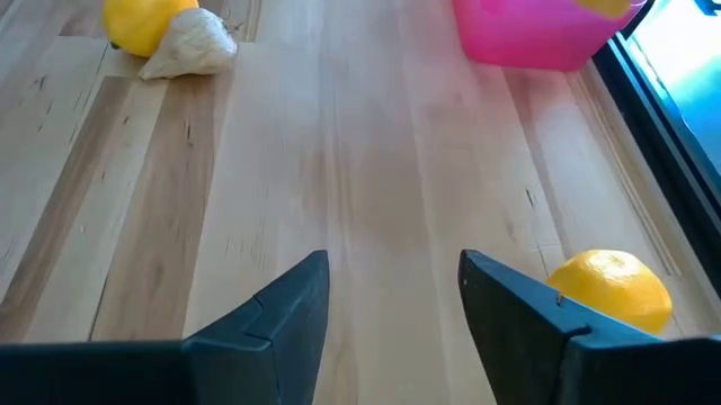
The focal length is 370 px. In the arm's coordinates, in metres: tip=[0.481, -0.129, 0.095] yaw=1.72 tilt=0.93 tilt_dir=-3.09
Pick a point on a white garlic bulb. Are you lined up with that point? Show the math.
White garlic bulb: at (189, 48)
Where the gripper would land, going straight down: (364, 338)
Gap right in the picture ≈ -0.124 m
Gap up in the picture ≈ 0.175 m
Picture right, in the arm's axes = (cos(yaw), sin(yaw)) = (cos(1.72), sin(1.72)) = (-0.149, 0.989)
Picture up, in the arm's axes = (-sin(yaw), cos(yaw)) = (-0.989, -0.149)
Move = gap right × picture right + gap up × picture up = -0.124 × (-0.149, 0.989) + 0.175 × (-0.989, -0.149) = (-0.155, -0.149) m
Target = tip + move = (0.481, -0.129) + (-0.155, -0.149) = (0.326, -0.278) m
Length of the move = √((-0.155)² + (-0.149)²) = 0.215 m
Lined up (within 0.02 m)? 0.215 ≥ 0.02, so no
